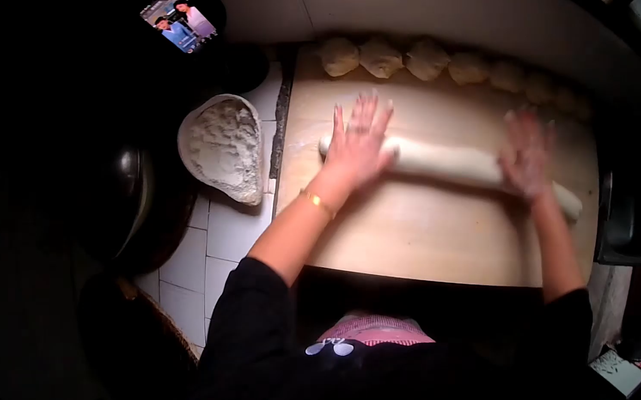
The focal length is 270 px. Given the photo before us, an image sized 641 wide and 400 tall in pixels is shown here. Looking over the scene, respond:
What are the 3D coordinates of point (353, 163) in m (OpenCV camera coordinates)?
(0.050, -0.055, 0.400)

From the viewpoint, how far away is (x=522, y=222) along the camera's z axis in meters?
0.414

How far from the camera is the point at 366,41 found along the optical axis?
0.466 metres

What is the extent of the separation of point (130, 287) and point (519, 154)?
0.895 metres

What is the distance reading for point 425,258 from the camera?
46.3 cm

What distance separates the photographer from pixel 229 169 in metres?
0.481

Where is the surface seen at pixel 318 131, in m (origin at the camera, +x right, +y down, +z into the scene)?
(-0.003, -0.132, 0.498)

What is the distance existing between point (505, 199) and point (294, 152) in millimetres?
425

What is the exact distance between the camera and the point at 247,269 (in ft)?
1.118

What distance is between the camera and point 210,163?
472 mm

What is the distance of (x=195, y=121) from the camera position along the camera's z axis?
0.459 m

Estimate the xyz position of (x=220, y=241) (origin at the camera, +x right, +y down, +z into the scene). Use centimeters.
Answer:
(-21.5, 8.9, 53.4)

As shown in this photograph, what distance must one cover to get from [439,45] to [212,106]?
1.527 ft

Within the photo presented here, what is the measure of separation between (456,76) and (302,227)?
0.428 m

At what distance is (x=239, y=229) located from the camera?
526 mm

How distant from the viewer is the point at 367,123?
0.403m
